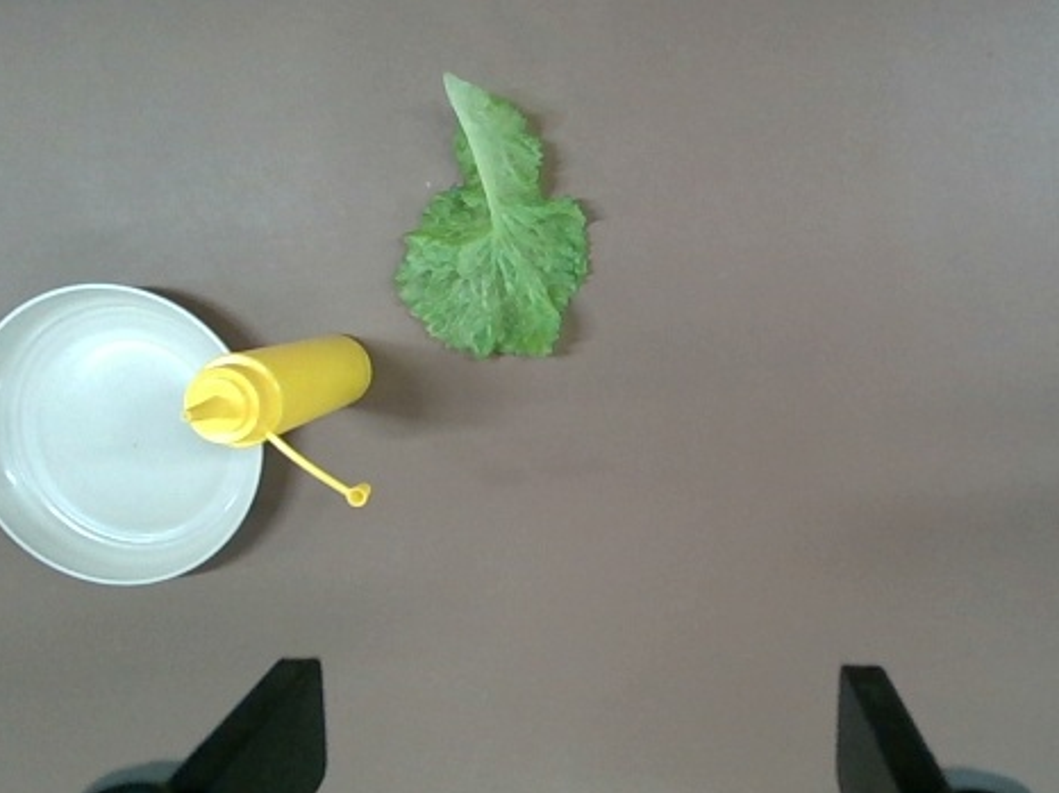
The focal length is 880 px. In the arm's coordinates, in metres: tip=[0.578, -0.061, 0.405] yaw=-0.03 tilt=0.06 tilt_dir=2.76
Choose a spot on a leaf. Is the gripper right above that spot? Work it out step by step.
Leaf: pixel (496, 253)
Where the gripper would land: (656, 396)
Offset right in the picture ≈ -0.098 m
Offset up in the picture ≈ 0.092 m
Picture right, in the arm's axes = (cos(yaw), sin(yaw)) = (cos(-0.03), sin(-0.03)) = (1.000, -0.030)
Picture up, in the arm's axes = (-sin(yaw), cos(yaw)) = (0.030, 1.000)
Move = offset right * picture right + offset up * picture up = -0.098 * (1.000, -0.030) + 0.092 * (0.030, 1.000) = (-0.095, 0.095) m
Goal = tip + move = (0.578, -0.061) + (-0.095, 0.095) = (0.483, 0.034) m
Length of the move = sqrt((-0.095)^2 + 0.095^2) = 0.134 m
Lined up (within 0.02 m)? 0.134 >= 0.02, so no
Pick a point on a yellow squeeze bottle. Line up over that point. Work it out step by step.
Yellow squeeze bottle: pixel (248, 396)
Where the gripper would land: (656, 396)
Offset right in the picture ≈ -0.192 m
Offset up in the picture ≈ 0.021 m
Picture right, in the arm's axes = (cos(yaw), sin(yaw)) = (cos(-0.03), sin(-0.03)) = (1.000, -0.030)
Picture up, in the arm's axes = (-sin(yaw), cos(yaw)) = (0.030, 1.000)
Move = offset right * picture right + offset up * picture up = -0.192 * (1.000, -0.030) + 0.021 * (0.030, 1.000) = (-0.191, 0.027) m
Goal = tip + move = (0.578, -0.061) + (-0.191, 0.027) = (0.387, -0.034) m
Length of the move = sqrt((-0.191)^2 + 0.027^2) = 0.193 m
Lined up already (within 0.02 m)? 0.193 >= 0.02, so no
